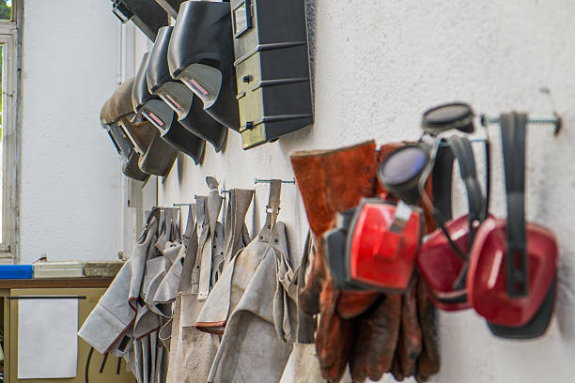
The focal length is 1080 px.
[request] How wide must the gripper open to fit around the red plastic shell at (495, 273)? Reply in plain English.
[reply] Approximately 0.3ft.
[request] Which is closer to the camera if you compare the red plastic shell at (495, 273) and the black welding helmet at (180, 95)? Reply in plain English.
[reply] The red plastic shell is nearer.
